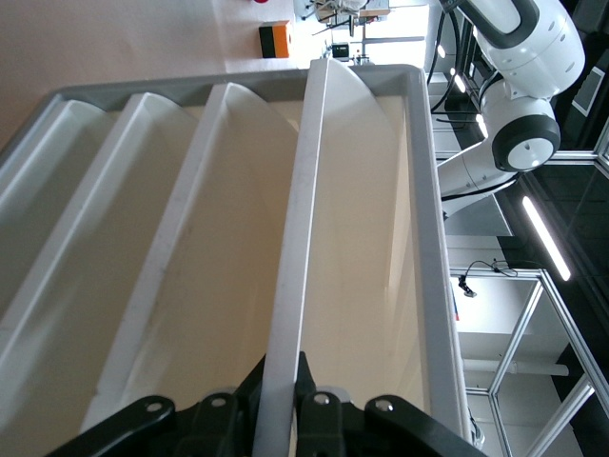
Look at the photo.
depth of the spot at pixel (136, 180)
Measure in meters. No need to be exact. 0.26 meters.
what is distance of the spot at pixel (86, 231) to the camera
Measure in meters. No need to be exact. 0.22 meters.
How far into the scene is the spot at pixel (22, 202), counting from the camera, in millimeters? 243 millimeters.
